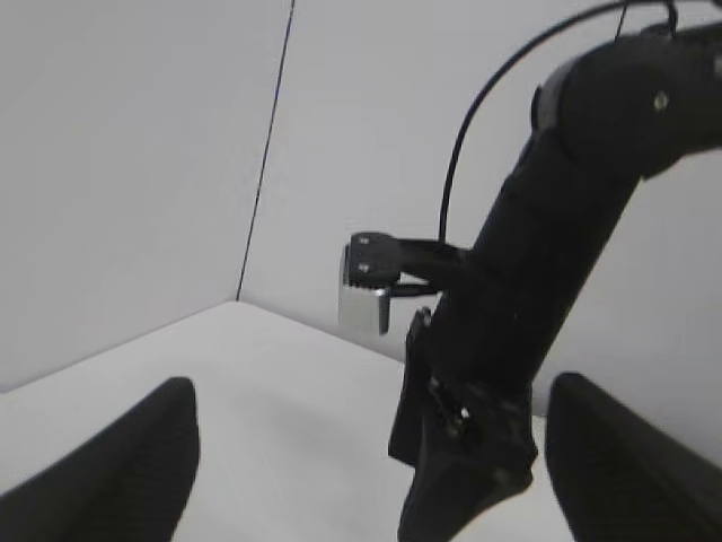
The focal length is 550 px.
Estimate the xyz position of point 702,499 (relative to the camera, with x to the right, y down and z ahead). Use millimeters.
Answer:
(44, 32, 73)

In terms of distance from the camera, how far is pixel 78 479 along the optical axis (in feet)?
0.263

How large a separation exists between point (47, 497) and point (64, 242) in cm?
45.2

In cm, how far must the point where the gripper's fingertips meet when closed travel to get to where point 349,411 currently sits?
42.1

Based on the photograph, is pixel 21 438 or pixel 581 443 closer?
pixel 581 443

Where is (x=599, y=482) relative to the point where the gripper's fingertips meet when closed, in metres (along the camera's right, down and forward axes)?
(0.038, 0.007, -0.024)

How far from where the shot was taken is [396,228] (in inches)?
26.56

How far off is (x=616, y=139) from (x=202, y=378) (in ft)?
1.345

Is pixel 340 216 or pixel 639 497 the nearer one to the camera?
pixel 639 497

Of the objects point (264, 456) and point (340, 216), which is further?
point (340, 216)

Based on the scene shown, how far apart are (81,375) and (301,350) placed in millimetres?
219

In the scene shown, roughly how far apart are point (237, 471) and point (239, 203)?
364 millimetres

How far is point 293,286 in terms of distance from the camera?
73.0 cm

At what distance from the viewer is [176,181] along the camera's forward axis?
57.5cm

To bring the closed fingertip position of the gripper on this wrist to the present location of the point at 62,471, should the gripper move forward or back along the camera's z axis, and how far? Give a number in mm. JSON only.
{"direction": "back", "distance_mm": 38}

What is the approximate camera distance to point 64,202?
0.462 meters

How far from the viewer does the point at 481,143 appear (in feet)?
2.057

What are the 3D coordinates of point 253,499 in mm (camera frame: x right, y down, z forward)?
(-78, 171, 390)

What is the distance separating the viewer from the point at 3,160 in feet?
1.335

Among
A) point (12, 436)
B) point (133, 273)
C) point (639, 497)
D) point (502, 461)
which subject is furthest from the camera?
point (133, 273)

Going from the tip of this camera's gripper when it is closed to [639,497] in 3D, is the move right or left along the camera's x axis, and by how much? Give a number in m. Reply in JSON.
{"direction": "right", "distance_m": 0.039}

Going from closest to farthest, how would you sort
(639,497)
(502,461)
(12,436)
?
(639,497), (502,461), (12,436)

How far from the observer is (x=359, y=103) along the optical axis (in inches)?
26.07

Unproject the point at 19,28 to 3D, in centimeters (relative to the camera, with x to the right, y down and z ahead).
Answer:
(-24.1, -15.8, 38.9)

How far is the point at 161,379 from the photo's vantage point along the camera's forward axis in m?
0.496

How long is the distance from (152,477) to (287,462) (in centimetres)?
36.3
